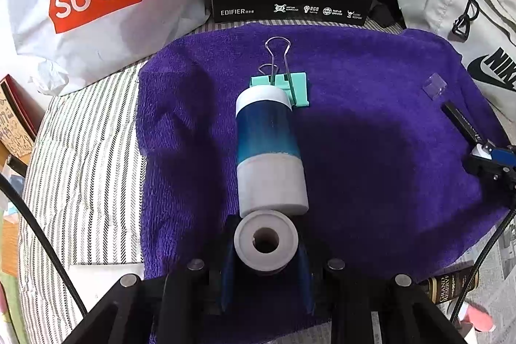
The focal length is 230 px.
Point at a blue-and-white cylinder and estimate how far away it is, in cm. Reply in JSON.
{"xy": [271, 174], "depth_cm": 10.5}
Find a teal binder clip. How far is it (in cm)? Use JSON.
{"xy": [293, 83], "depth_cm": 15.7}
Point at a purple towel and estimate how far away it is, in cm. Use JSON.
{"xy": [394, 202], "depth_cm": 13.5}
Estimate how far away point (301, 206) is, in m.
0.106
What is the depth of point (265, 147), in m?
0.110
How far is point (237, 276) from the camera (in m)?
0.114
